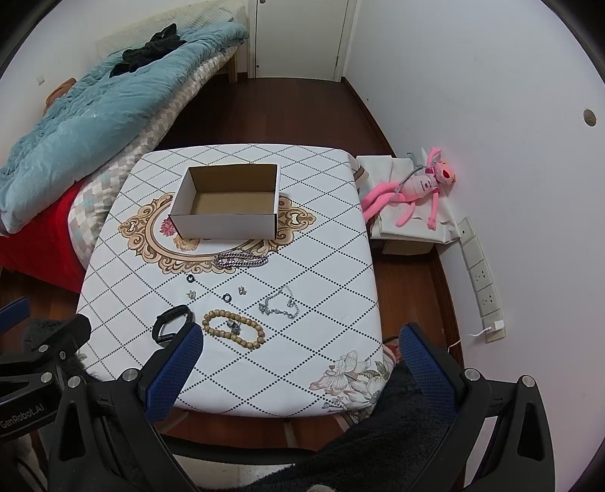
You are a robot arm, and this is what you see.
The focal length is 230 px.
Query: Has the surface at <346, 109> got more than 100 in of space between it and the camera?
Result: Nope.
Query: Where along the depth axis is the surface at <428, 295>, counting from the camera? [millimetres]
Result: 856 mm.
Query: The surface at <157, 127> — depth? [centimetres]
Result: 61 cm.
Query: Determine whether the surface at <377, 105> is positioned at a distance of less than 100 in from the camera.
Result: Yep.
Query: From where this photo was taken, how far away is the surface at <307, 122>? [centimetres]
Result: 142 cm.
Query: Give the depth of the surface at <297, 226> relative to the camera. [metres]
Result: 0.42 m.
